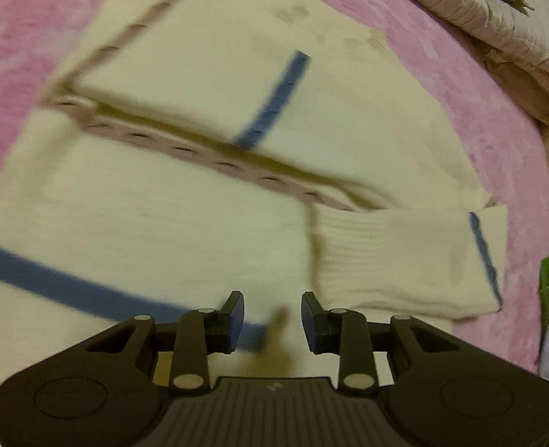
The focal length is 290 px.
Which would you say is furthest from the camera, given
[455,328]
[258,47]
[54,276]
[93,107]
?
[455,328]

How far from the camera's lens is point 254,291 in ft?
0.62

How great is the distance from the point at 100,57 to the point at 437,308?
351 millimetres

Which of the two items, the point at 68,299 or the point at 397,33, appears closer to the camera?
the point at 68,299

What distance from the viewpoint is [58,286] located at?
13.6 centimetres

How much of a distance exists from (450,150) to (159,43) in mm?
356

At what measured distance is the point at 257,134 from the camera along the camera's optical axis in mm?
203

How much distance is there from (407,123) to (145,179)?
0.920 feet

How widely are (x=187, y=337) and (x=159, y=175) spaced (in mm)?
127

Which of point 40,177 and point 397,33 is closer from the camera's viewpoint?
point 40,177

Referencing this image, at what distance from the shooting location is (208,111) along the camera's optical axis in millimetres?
193

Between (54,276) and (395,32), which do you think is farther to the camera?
(395,32)

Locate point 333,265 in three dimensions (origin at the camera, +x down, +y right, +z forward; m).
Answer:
(0.031, 0.044, 0.206)

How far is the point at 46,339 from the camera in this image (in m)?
0.13

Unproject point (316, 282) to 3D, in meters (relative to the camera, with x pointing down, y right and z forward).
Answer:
(0.044, 0.031, 0.207)

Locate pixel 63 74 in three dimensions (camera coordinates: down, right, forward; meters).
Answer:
(-0.114, -0.160, 0.151)

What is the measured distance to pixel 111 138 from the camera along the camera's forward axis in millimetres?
166

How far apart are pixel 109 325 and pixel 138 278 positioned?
0.04m

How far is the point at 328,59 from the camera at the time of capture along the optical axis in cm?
26.4

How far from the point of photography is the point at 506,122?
48.7cm

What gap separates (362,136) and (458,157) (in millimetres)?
185

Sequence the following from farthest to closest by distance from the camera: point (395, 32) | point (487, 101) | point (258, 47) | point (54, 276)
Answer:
point (487, 101)
point (395, 32)
point (258, 47)
point (54, 276)

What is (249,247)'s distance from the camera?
0.19 metres
